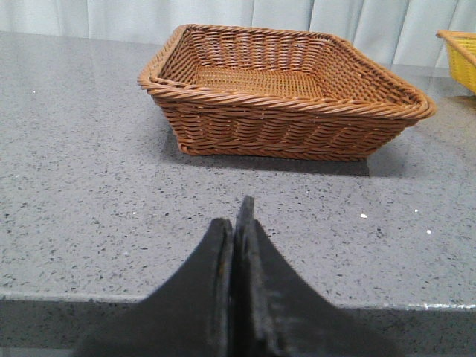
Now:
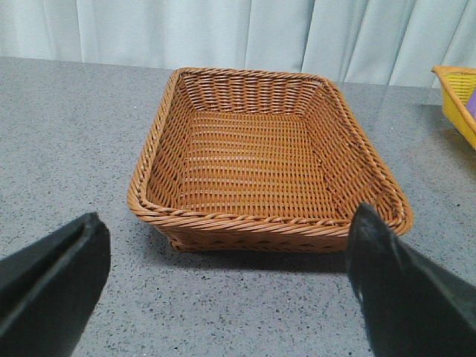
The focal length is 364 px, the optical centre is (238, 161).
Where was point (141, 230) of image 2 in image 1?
[150, 140]
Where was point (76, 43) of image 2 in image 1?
[83, 19]
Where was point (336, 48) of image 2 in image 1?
[340, 25]
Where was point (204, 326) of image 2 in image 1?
[220, 205]
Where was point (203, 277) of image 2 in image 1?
[216, 173]
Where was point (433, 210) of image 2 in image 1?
[451, 139]
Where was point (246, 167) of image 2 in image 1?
hidden
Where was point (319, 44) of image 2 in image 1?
[323, 21]
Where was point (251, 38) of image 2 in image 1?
[256, 14]
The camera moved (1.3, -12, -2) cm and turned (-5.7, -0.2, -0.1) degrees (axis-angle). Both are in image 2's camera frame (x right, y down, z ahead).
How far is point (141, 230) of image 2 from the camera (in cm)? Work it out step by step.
In image 1: (150, 140)
Lens distortion: small
Corrected for the turn = (150, 140) rotated by (5.7, 0.2, 0.1) degrees = (150, 103)
Parallax in y = 103 - 230 = -127 px
Pixels from centre = 103 - 161 = -58 px
Depth = (focal length * move down - pixels from centre * move ahead) / parallax = (364 * (-12) - (-58) * (-2)) / (-127) = (-4368 - 116) / (-127) = -4484 / (-127) = 35.3 cm
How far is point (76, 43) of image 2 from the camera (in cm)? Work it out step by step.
In image 1: (83, 19)
Lens distortion: small
Corrected for the turn = (83, 19) rotated by (5.7, 0.2, 0.1) degrees = (78, -25)
Parallax in y = -25 - 43 = -68 px
Pixels from centre = -25 - 161 = -186 px
Depth = (focal length * move down - pixels from centre * move ahead) / parallax = (364 * (-12) - (-186) * (-2)) / (-68) = (-4368 - 372) / (-68) = -4740 / (-68) = 69.7 cm
